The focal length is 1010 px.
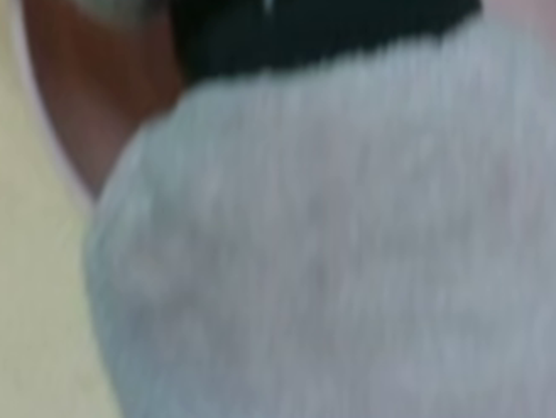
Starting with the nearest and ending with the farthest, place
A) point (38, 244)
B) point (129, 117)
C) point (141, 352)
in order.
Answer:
1. point (141, 352)
2. point (129, 117)
3. point (38, 244)

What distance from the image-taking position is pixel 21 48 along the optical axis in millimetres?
205

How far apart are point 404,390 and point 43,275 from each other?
0.161 m

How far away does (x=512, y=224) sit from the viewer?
0.145 meters

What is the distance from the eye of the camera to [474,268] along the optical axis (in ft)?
0.475

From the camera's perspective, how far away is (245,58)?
15.5 centimetres

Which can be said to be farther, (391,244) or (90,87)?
(90,87)

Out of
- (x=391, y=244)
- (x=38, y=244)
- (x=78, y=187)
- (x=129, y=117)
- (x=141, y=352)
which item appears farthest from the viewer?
(x=38, y=244)

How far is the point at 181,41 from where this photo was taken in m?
0.166

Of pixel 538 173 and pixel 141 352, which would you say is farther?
pixel 141 352

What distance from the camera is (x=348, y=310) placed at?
146 mm

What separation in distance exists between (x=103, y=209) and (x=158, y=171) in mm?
21

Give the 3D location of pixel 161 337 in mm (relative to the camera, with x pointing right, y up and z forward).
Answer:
(-19, -21, 164)

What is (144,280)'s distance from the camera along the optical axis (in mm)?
163

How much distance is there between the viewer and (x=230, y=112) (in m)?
0.150

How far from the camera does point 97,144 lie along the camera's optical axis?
0.730ft

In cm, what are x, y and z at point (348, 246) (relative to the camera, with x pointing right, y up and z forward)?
(1.0, -0.5, 14.3)

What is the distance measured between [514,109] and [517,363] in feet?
0.123

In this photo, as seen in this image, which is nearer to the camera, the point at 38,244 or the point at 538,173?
the point at 538,173

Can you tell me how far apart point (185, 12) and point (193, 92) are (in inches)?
0.51

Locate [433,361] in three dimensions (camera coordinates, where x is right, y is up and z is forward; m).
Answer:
(0.023, -0.022, 0.149)

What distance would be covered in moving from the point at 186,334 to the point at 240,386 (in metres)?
0.012
